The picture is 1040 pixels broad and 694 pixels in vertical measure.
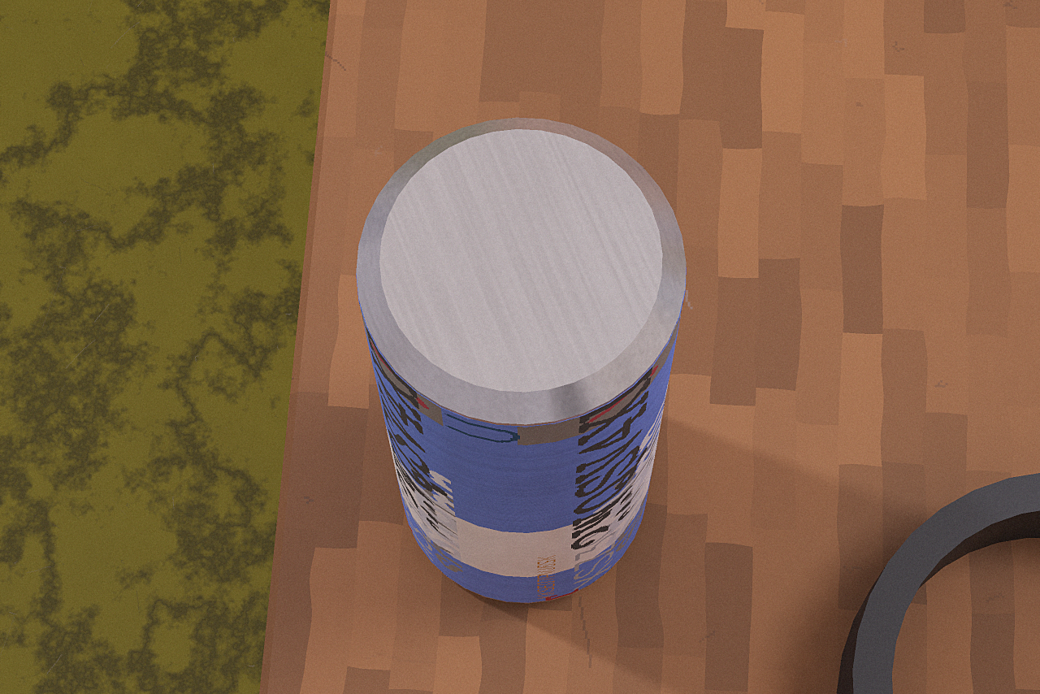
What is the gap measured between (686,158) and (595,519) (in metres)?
0.119

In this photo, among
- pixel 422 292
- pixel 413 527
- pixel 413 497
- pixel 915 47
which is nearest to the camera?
pixel 422 292

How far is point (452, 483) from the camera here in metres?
0.377

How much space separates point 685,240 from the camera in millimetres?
485

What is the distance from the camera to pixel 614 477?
1.257 ft

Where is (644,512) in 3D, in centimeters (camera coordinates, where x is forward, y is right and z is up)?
(46.4, 2.7, -3.6)

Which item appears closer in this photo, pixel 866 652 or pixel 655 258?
pixel 655 258

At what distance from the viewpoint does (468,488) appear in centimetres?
37.6

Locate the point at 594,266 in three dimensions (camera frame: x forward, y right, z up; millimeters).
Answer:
(339, 12, 13)

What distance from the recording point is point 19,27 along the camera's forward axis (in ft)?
4.306

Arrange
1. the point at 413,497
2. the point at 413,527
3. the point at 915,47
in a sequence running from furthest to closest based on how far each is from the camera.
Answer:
1. the point at 915,47
2. the point at 413,527
3. the point at 413,497

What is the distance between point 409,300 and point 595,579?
13.3 centimetres

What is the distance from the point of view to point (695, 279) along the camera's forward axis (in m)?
0.482

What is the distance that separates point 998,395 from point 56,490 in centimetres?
83.1

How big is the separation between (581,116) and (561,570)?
118mm

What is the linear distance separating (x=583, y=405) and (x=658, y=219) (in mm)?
33

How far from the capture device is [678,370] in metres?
0.475

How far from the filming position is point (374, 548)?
0.462 meters

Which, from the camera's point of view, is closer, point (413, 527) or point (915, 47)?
point (413, 527)

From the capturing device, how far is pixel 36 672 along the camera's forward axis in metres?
1.179

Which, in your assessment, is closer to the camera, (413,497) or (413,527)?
(413,497)

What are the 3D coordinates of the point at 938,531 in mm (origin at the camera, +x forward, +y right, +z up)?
(437, 85, -38)

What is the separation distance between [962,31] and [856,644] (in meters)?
0.157
